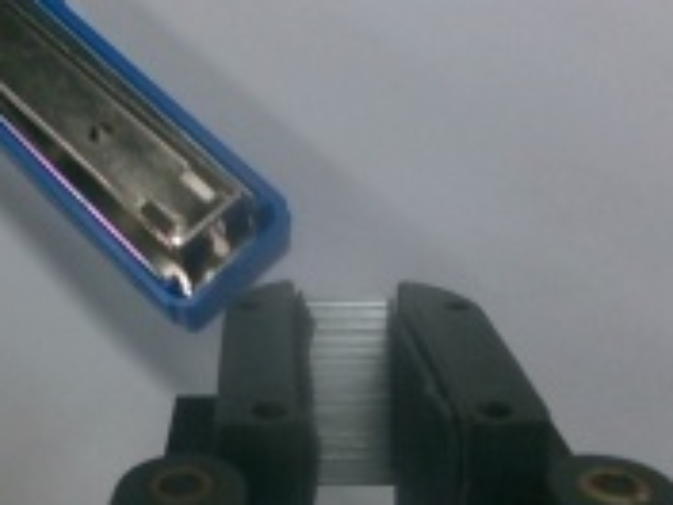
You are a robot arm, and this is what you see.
<question>How far away does the metal staple channel at pixel (93, 131) sit from the point where this was shot?</question>
<answer>0.131 meters</answer>
<question>does pixel (625, 265) exceed 0.1 meters in distance from the camera</question>
<answer>Yes</answer>
<question>Please tell me the depth of pixel (28, 124) as seen from the camera.</question>
<answer>0.134 meters</answer>
<question>I'm trying to tell which is farther from the camera, pixel (579, 426) or pixel (617, 24).</question>
<answer>Pixel (617, 24)</answer>
